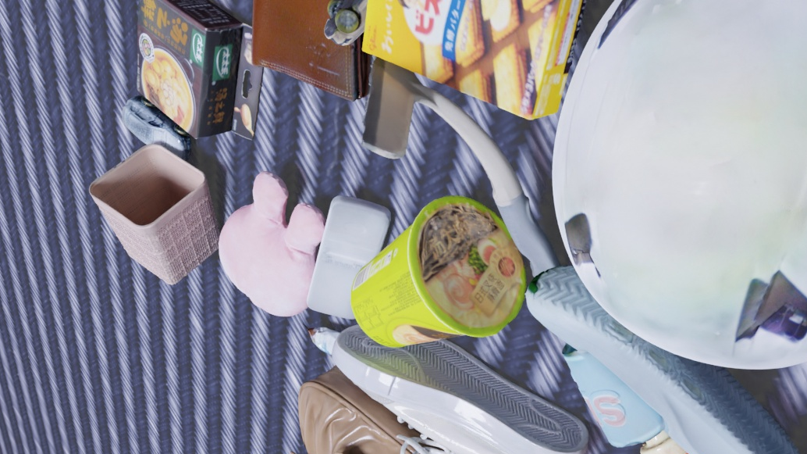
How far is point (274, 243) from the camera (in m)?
0.687
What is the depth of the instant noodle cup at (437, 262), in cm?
58.9
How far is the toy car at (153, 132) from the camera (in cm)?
76.9
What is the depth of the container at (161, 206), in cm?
76.2
